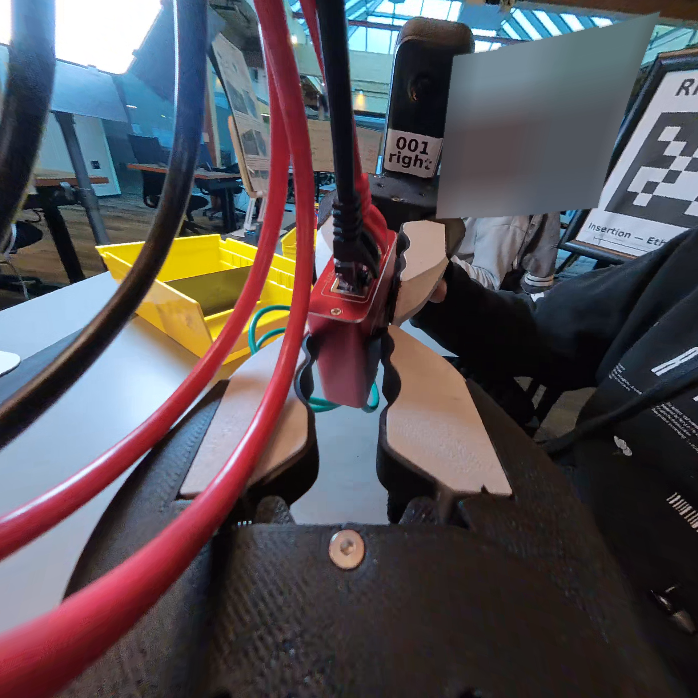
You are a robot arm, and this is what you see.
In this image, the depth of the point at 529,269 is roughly 0.873 metres.
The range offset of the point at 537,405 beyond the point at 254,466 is 0.657 metres.
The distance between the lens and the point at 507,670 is 0.038 metres.
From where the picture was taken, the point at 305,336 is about 0.118 metres away.
